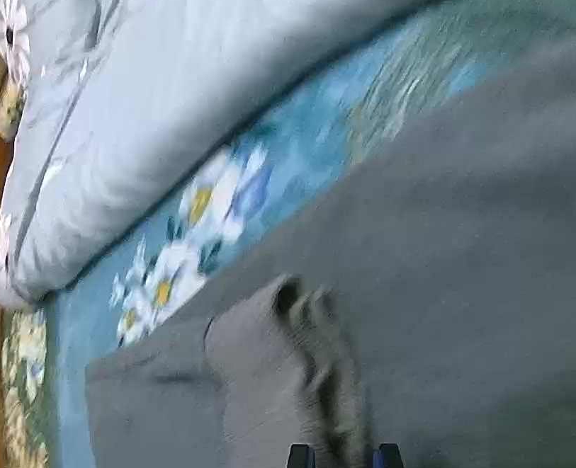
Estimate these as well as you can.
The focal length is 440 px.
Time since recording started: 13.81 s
How far back from the lens is the pale blue quilt seen at 269,0, in cm? A rough figure will do. 24
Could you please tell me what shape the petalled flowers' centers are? The centers of the flowers are roughly round.
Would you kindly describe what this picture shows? A rumpled grey cloth and a puffy pale grey-blue fabric lie on a blue floral-patterned fabric, with the dark tips of a gripper just visible at the bottom edge.
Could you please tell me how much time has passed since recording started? 13.81 s have passed since recording started.
Can you measure the pale blue quilt seen at 269,0 to the point at 243,396, in cm? A rough figure will do. 22
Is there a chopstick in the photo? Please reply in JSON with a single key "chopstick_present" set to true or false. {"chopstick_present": false}
